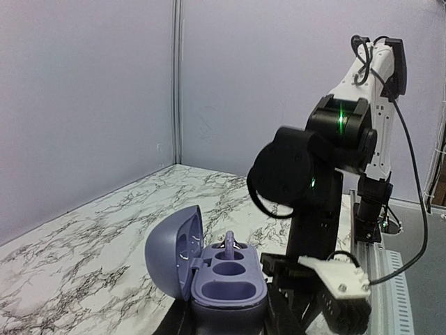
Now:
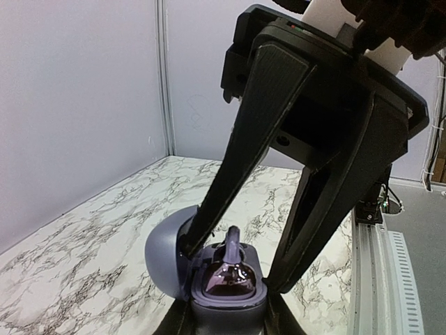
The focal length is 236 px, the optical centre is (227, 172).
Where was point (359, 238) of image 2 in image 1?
[358, 255]
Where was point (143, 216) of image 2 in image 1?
[148, 220]
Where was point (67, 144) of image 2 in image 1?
[78, 143]
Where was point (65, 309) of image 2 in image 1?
[65, 303]
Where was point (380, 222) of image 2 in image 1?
[379, 241]
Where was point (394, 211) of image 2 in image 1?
[393, 231]
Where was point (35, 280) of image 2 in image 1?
[36, 273]
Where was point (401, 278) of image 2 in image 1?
[395, 295]
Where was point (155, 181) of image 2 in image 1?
[161, 187]
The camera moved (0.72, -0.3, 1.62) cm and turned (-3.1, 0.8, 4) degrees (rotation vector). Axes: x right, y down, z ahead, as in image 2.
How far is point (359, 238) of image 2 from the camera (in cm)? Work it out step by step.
Same point in image 1: (358, 255)
Lens distortion: too large to triangulate
Depth ≈ 42.1 cm
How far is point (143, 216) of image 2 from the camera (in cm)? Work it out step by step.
Same point in image 1: (148, 220)
Lens distortion: small
Corrected for the turn = (148, 220) rotated by (3.1, -0.8, -4) degrees = (148, 212)
Parallax in x = 148 − 143 = 5 px, too small to triangulate
Depth ≈ 54.6 cm
